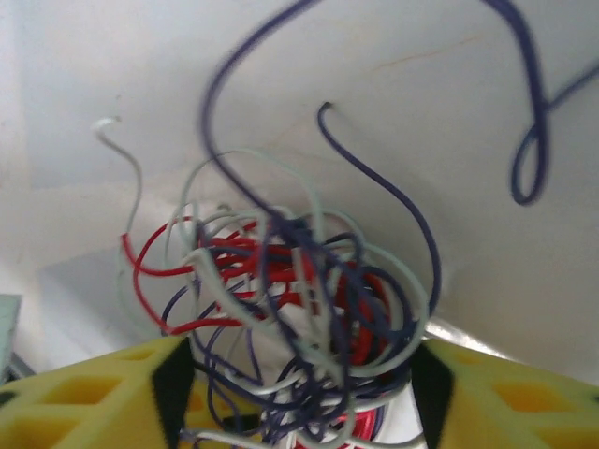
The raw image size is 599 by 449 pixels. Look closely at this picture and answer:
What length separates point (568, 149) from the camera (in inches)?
3.17

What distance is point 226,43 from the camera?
0.407 ft

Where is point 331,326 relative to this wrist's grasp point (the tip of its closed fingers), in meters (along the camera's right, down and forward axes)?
(0.007, -0.009, -0.004)

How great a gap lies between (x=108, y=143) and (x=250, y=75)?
3.59 inches

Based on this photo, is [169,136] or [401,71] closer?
[401,71]

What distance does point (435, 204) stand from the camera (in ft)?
0.323

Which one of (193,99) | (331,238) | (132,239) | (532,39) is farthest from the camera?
(132,239)

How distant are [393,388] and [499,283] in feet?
0.126

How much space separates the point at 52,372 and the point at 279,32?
106 mm

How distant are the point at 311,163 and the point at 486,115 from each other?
5.1 cm

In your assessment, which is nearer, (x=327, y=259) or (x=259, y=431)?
(x=327, y=259)

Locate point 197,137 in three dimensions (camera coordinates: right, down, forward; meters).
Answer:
(-0.039, -0.033, 0.141)

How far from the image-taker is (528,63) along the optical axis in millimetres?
81

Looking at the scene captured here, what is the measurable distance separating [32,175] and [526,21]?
0.258m

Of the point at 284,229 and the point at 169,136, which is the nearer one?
the point at 284,229

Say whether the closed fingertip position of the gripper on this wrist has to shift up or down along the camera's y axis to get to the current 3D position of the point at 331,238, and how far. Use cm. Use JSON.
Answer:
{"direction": "up", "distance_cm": 2.9}

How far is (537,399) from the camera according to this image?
69 millimetres

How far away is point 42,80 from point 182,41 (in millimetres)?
110

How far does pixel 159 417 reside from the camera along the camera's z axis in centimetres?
7.5

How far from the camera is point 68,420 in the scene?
5.9 cm

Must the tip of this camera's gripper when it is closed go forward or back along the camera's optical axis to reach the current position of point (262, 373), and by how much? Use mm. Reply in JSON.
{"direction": "forward", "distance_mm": 55}

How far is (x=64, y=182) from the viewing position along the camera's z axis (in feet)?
0.671

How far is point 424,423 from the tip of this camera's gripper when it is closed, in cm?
3.3

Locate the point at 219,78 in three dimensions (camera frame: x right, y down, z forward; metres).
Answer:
(-0.028, -0.052, 0.129)

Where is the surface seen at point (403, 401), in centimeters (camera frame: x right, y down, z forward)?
(3.4, 5.7, 11.6)

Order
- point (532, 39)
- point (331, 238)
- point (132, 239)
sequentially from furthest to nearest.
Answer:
1. point (132, 239)
2. point (331, 238)
3. point (532, 39)

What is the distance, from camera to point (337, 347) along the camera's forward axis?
0.092 metres
